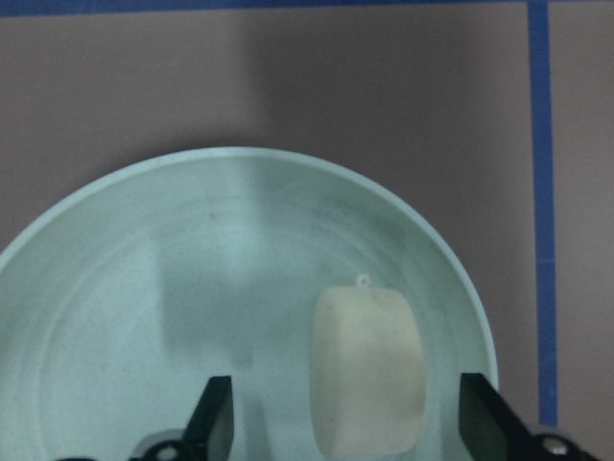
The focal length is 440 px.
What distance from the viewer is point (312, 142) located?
17.7 centimetres

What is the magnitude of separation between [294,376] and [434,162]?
4.21 inches

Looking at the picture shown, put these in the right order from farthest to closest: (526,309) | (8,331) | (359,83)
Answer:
(526,309)
(359,83)
(8,331)

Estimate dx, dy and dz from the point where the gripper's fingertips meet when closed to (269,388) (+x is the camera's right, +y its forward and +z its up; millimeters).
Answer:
(-29, 22, -7)

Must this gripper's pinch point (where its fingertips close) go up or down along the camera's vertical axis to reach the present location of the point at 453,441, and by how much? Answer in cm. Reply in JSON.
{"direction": "down", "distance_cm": 2.9}

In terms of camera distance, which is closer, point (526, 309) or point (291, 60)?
point (291, 60)

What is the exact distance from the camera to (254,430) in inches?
7.23

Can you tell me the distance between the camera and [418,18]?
179 mm

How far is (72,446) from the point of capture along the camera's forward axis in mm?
170

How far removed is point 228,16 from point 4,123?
3.53 inches

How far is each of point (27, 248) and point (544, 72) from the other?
0.21 meters

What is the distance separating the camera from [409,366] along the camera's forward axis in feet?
0.52

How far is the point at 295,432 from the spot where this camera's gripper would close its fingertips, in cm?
4.2

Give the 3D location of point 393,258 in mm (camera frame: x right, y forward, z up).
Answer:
(33, 176, -12)

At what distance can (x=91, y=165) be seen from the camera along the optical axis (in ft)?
0.54

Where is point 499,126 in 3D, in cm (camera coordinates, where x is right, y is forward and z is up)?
(8.1, 19.0, 4.4)

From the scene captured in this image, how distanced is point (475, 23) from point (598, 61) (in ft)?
0.20

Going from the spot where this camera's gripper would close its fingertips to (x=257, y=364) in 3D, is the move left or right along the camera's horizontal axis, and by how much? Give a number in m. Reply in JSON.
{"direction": "left", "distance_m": 0.034}

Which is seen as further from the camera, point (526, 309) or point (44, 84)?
point (526, 309)

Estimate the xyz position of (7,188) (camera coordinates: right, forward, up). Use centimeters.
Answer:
(-11.0, 16.1, 1.5)

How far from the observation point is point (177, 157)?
0.473 ft

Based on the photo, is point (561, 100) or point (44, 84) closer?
point (44, 84)

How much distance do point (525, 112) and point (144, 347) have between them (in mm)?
185

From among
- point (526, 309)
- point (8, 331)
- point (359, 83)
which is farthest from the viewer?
point (526, 309)

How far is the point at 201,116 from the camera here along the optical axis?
16.9 cm

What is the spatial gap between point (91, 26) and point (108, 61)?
0.044 feet

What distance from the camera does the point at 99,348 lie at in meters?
0.17
